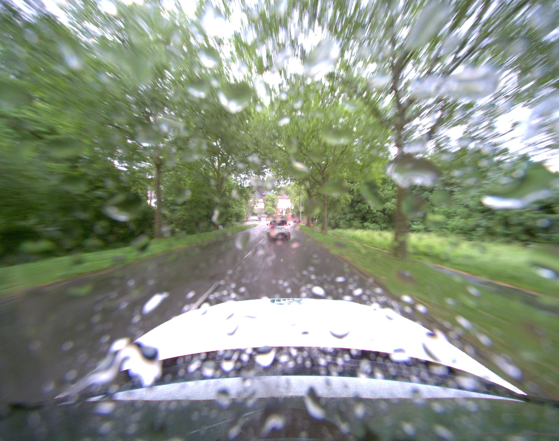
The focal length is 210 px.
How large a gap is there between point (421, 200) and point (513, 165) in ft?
113

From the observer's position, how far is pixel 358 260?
7148 millimetres

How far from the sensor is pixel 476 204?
24401 mm

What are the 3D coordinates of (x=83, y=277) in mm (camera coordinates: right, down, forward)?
(-5384, 1553, 5634)

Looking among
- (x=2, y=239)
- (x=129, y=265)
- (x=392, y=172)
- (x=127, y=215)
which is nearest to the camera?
(x=129, y=265)

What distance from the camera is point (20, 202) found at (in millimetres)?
10634

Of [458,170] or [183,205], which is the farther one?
[183,205]

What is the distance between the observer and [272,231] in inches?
577

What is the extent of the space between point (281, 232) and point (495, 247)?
58.1 feet

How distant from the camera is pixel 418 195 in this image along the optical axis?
37.8 metres

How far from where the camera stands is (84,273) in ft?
18.9

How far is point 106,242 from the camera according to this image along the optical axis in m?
19.0

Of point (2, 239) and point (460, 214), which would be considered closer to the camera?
point (2, 239)

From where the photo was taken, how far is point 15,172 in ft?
30.7

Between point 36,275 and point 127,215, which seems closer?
point 36,275

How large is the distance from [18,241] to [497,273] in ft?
83.9

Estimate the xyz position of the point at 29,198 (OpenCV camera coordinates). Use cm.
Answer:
(-1395, -111, 1150)

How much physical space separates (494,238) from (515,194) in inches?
171

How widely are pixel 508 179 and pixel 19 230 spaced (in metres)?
39.6

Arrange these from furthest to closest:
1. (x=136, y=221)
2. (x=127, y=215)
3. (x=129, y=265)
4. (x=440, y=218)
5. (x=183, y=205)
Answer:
(x=183, y=205) > (x=440, y=218) > (x=136, y=221) > (x=127, y=215) > (x=129, y=265)

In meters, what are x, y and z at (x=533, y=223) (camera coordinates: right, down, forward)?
(20.46, 0.32, 17.11)

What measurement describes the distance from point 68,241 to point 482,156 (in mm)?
25894

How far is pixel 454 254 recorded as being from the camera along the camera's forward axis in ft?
43.6
